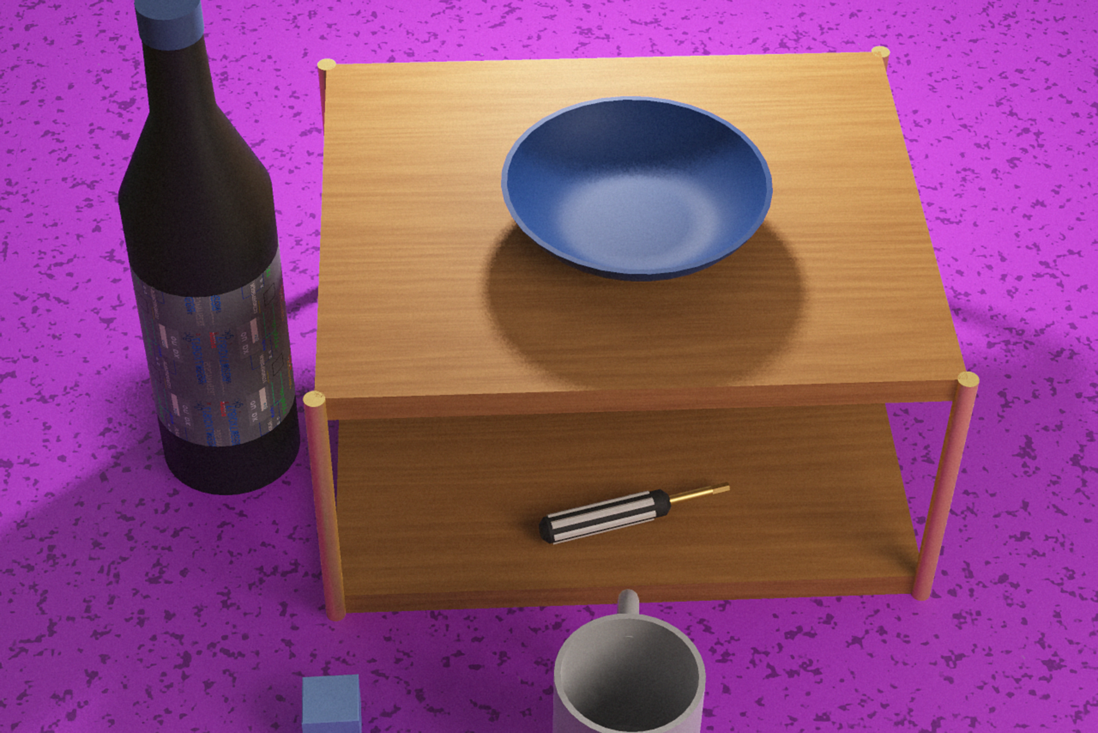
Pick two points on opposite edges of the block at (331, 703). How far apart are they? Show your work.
True span ≈ 2.8 cm
Opposite edges: (302, 703), (360, 703)
Apparent span = 360 - 302 = 58 px
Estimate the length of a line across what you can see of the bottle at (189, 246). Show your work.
True span ≈ 7.4 cm
Opposite edges: (128, 254), (277, 236)
Apparent span = √((277 - 128)² + (254 - 236)²) = 150 px
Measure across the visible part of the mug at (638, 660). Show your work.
True span ≈ 6.7 cm
Opposite edges: (556, 660), (702, 660)
Apparent span = 702 - 556 = 146 px
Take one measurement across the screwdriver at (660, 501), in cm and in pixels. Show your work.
True span ≈ 10.7 cm
Opposite edges: (539, 532), (729, 485)
Apparent span = √((729 - 539)² + (532 - 485)²) = 196 px
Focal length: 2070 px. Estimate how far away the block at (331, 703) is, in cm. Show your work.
Distance = focal length × true span / apparent span = 2070 × 2.8 / 58 = 99.9 cm
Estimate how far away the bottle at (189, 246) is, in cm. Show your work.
Distance = focal length × true span / apparent span = 2070 × 7.4 / 150 = 102.1 cm
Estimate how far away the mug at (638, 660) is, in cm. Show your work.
Distance = focal length × true span / apparent span = 2070 × 6.7 / 146 = 95.0 cm
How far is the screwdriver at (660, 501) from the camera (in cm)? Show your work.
Distance = focal length × true span / apparent span = 2070 × 10.7 / 196 = 113.0 cm
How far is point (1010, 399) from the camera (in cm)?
118.9
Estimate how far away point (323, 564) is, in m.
1.041
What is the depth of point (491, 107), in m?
1.111
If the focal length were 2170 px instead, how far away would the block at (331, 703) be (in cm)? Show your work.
Distance = focal length × true span / apparent span = 2170 × 2.8 / 58 = 104.8 cm
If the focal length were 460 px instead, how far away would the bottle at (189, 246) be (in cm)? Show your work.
Distance = focal length × true span / apparent span = 460 × 7.4 / 150 = 22.7 cm
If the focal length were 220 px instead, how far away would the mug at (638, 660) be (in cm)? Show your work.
Distance = focal length × true span / apparent span = 220 × 6.7 / 146 = 10.1 cm
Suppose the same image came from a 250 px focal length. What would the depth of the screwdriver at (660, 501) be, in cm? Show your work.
Distance = focal length × true span / apparent span = 250 × 10.7 / 196 = 13.6 cm
